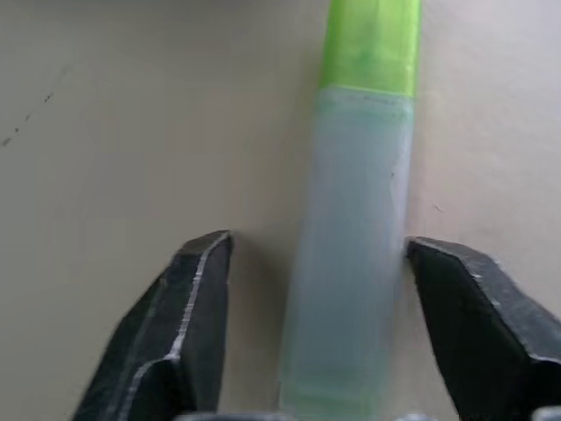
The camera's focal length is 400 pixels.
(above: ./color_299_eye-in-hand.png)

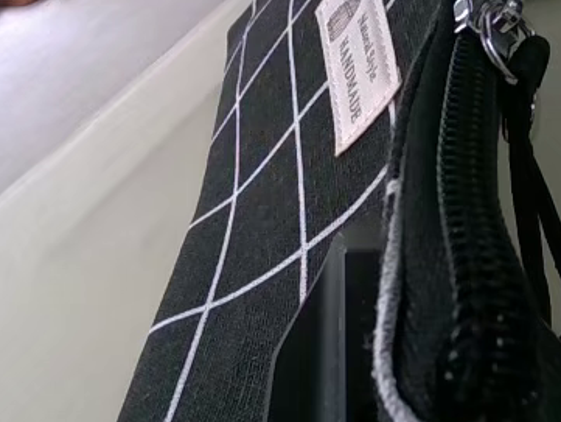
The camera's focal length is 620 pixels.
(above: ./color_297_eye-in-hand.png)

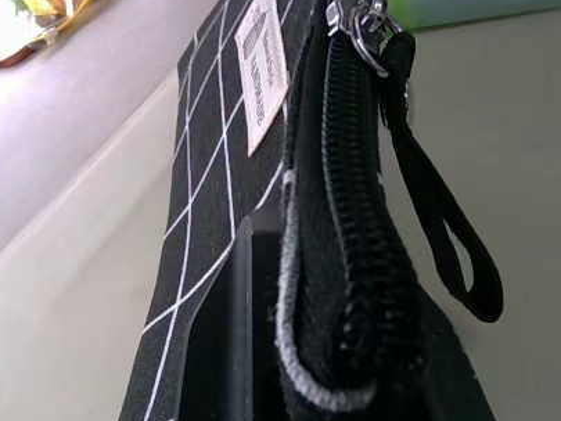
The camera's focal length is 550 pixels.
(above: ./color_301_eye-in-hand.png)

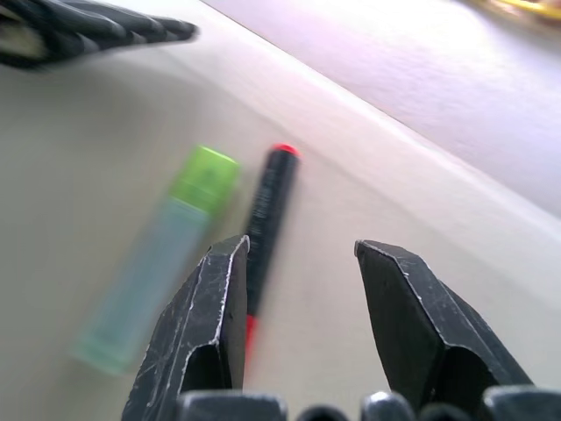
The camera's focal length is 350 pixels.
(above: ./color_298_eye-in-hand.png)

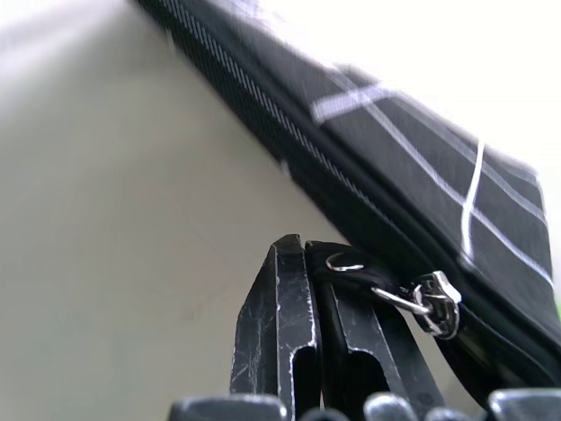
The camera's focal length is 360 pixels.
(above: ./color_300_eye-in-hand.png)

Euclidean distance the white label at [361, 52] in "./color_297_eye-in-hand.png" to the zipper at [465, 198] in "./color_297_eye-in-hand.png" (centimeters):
9.1
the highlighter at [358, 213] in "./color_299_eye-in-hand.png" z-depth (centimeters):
9.3
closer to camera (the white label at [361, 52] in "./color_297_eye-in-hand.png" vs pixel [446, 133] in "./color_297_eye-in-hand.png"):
pixel [446, 133] in "./color_297_eye-in-hand.png"
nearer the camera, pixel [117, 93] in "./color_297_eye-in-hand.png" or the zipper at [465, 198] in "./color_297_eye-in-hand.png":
zipper at [465, 198] in "./color_297_eye-in-hand.png"
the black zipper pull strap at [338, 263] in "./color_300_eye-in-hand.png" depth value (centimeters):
7.3
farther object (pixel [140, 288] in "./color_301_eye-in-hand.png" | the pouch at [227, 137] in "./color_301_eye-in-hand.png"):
pixel [140, 288] in "./color_301_eye-in-hand.png"
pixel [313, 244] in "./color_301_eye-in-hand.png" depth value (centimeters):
6.7
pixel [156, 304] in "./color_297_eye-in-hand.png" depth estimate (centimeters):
16.0
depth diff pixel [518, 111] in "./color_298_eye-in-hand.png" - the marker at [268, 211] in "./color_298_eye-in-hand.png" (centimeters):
7.6
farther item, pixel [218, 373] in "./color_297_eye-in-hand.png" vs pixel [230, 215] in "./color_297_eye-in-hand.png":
pixel [230, 215] in "./color_297_eye-in-hand.png"
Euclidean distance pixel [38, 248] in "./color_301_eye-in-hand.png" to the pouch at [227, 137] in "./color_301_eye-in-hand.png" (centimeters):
11.0
